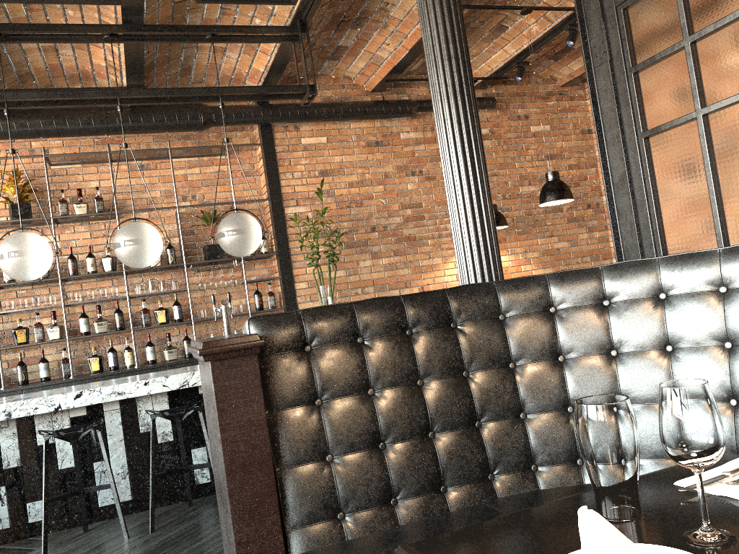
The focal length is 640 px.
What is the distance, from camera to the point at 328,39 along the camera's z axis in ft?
19.7

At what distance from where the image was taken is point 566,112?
7938 mm

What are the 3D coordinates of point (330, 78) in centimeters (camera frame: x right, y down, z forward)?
(-43, -215, 693)

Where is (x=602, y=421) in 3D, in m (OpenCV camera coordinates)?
(0.40, 0.25, 1.10)

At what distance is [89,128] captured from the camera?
19.2 feet

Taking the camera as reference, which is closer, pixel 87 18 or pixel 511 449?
pixel 511 449

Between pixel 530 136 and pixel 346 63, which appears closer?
pixel 346 63

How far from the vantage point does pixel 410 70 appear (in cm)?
700

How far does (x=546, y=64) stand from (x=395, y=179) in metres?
2.36

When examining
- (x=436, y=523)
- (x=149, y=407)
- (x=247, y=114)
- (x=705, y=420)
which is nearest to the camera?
(x=705, y=420)

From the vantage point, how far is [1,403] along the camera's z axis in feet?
13.2

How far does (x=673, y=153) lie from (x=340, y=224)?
13.2 ft

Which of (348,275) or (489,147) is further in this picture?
(489,147)

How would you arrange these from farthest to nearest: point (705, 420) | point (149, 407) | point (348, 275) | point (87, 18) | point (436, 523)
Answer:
1. point (348, 275)
2. point (87, 18)
3. point (149, 407)
4. point (436, 523)
5. point (705, 420)

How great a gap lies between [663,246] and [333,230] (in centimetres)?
430

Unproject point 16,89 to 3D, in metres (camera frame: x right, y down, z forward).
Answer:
(-3.08, -1.64, 5.59)

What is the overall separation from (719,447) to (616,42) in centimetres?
250

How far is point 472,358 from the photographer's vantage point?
2216 mm

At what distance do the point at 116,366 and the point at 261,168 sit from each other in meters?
2.50

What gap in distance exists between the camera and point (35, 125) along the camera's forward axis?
18.6 feet

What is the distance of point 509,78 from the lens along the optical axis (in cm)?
770

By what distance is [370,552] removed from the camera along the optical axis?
1780 mm

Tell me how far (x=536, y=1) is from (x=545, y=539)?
563cm
